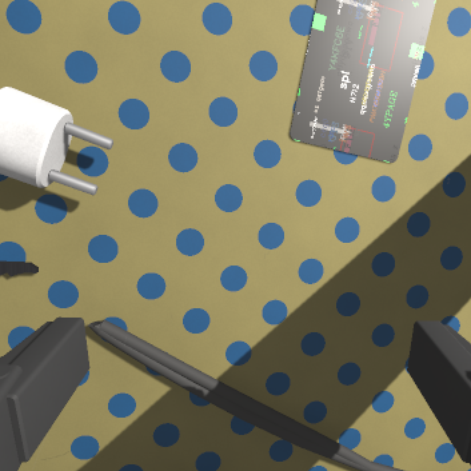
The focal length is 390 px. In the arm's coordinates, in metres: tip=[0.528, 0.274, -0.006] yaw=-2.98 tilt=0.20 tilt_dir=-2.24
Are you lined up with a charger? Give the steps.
Charger: pixel (30, 139)
Spot straight below the gripper: (227, 276)
Offset right in the image ≈ -0.072 m
Offset up in the image ≈ 0.058 m
Image right, in the arm's axes = (cos(yaw), sin(yaw)) = (cos(-2.98), sin(-2.98)) = (-0.987, -0.161)
Image up, in the arm's axes = (-sin(yaw), cos(yaw)) = (0.161, -0.987)
Move = offset right * image right + offset up * image up = -0.072 * (-0.987, -0.161) + 0.058 * (0.161, -0.987) = (0.080, -0.046) m
Target = tip + move = (0.528, 0.274) + (0.080, -0.046) = (0.608, 0.228) m
Distance to move = sqrt(0.080^2 + (-0.046)^2) = 0.092 m
Lined up (within 0.02 m)? 0.092 >= 0.02, so no
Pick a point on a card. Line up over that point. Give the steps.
Card: pixel (360, 75)
Spot straight below the gripper: (227, 276)
Offset right in the image ≈ 0.060 m
Offset up in the image ≈ 0.093 m
Image right, in the arm's axes = (cos(yaw), sin(yaw)) = (cos(-2.98), sin(-2.98)) = (-0.987, -0.161)
Image up, in the arm's axes = (-sin(yaw), cos(yaw)) = (0.161, -0.987)
Move = offset right * image right + offset up * image up = 0.060 * (-0.987, -0.161) + 0.093 * (0.161, -0.987) = (-0.044, -0.101) m
Target = tip + move = (0.528, 0.274) + (-0.044, -0.101) = (0.484, 0.173) m
Distance to move = sqrt((-0.044)^2 + (-0.101)^2) = 0.110 m
Lined up before the move (within 0.02 m)? 0.110 >= 0.02, so no
